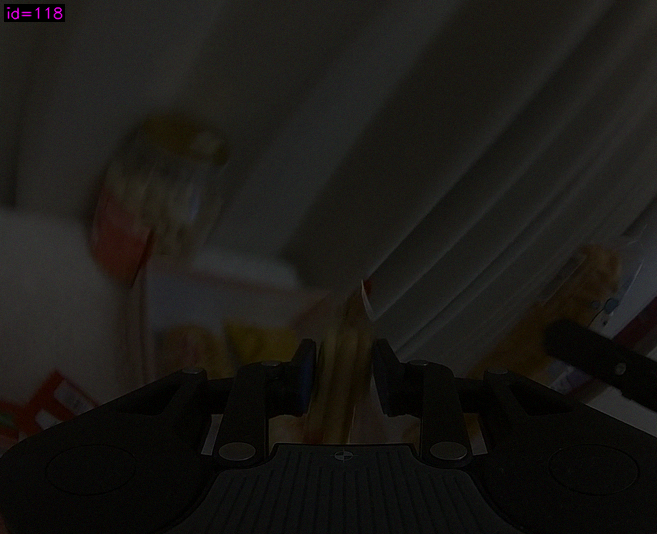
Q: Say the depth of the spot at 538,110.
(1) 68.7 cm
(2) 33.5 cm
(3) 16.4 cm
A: 2
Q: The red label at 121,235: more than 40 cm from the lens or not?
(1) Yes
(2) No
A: 2
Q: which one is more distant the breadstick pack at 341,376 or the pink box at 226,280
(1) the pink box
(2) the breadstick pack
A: 1
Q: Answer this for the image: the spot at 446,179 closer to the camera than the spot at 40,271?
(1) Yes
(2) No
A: 2
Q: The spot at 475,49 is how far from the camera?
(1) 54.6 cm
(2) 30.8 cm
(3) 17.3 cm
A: 2
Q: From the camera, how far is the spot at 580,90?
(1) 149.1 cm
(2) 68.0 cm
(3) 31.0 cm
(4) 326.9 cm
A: 3
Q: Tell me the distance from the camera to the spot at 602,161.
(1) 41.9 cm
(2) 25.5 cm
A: 1
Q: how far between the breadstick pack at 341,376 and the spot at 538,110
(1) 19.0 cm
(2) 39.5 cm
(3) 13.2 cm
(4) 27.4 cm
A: 2
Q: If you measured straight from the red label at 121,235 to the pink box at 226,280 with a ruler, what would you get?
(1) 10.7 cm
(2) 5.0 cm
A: 1
